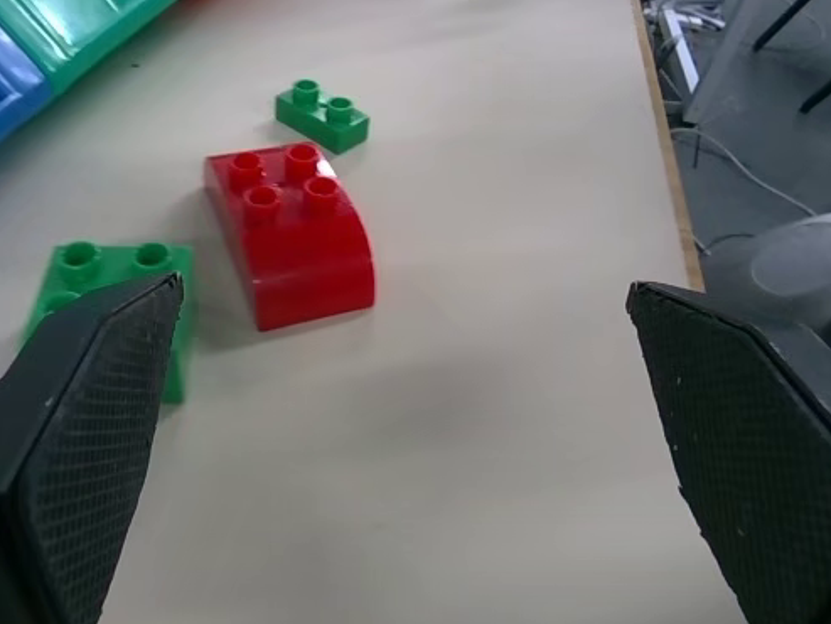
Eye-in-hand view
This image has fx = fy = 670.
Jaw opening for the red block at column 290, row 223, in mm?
Somewhere near 32 millimeters.
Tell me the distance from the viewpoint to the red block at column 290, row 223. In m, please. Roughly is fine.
0.16 meters from the camera.
